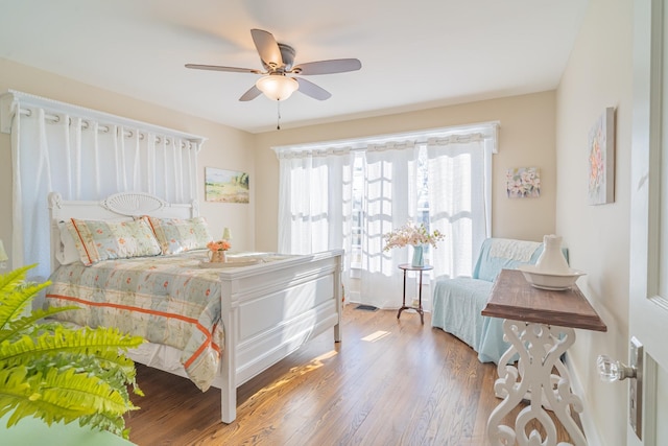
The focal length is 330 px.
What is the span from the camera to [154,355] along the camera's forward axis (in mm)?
2141

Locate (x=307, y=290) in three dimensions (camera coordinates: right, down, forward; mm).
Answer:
(-216, 550, 2715)

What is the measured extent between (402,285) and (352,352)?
1484mm

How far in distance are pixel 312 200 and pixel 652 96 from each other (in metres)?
4.21

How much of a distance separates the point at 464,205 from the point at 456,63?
5.12 feet

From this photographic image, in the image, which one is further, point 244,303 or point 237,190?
point 237,190

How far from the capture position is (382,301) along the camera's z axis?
168 inches

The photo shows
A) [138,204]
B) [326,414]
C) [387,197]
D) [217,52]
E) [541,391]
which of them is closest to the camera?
[541,391]

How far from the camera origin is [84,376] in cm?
50

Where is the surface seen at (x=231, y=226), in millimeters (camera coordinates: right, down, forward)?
(-1508, 46, 4910)

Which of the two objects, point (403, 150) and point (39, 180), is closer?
point (39, 180)

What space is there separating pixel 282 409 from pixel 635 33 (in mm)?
2279

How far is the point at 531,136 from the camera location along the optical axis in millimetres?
3455

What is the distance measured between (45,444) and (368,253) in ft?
13.0

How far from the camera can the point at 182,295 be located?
6.93 feet

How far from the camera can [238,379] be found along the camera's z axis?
2.00 meters

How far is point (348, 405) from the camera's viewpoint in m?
2.11

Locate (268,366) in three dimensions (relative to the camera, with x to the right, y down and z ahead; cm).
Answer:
(-44, 96, 225)

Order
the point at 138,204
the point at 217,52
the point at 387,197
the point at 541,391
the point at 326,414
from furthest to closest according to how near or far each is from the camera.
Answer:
the point at 387,197 → the point at 138,204 → the point at 217,52 → the point at 326,414 → the point at 541,391

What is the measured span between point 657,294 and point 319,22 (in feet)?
7.49

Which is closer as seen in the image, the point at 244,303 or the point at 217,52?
the point at 244,303

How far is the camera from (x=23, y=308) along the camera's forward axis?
576 mm

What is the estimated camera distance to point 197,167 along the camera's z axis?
436 centimetres
